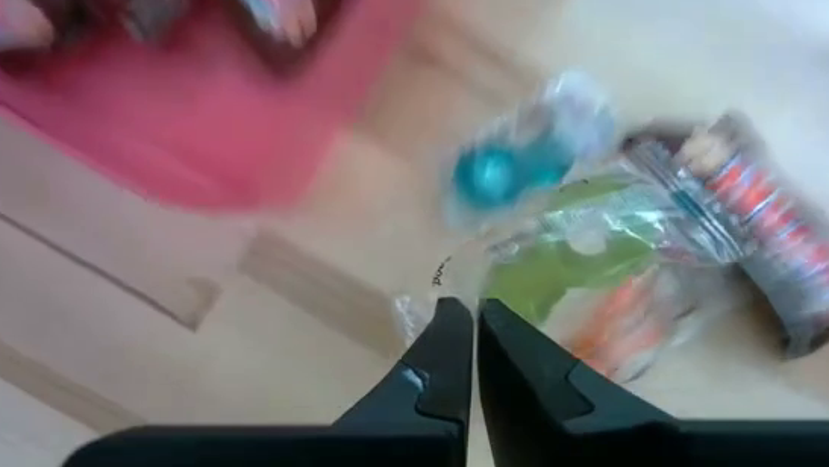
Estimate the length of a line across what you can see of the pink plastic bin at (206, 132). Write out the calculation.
Actual size ≈ 7.3 cm
Edge pixels: (194, 15), (225, 209)
Apparent size = sqrt((225 - 194)^2 + (209 - 15)^2) = 196 px
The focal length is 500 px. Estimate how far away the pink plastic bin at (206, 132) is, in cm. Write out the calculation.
Distance = focal length * actual size / apparent size = 500 * 7.3 / 196 = 18.6 cm
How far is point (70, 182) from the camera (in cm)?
17.5
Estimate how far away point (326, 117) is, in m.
0.182
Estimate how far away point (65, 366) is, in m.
0.169
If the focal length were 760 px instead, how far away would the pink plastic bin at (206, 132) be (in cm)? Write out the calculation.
Distance = focal length * actual size / apparent size = 760 * 7.3 / 196 = 28.3 cm
